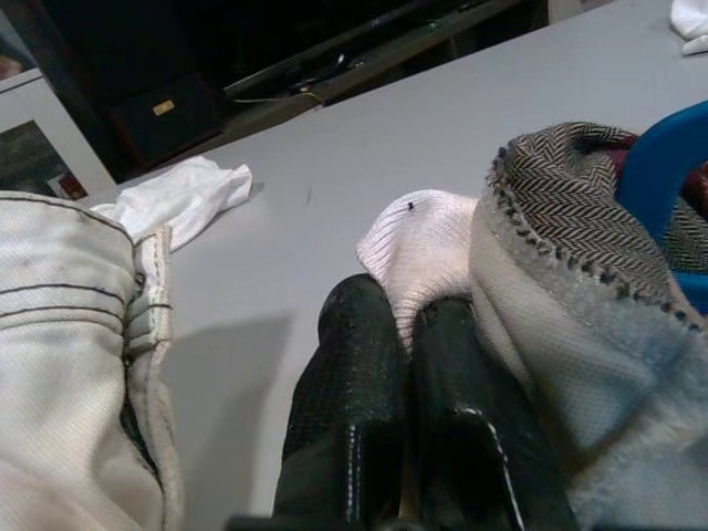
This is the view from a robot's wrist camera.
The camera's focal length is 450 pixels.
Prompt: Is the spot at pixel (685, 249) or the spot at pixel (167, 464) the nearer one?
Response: spot at pixel (685, 249)

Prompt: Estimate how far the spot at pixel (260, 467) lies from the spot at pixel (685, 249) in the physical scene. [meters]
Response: 0.143

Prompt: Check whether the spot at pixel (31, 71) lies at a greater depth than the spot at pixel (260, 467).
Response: yes

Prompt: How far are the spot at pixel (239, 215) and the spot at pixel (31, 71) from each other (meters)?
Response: 0.821

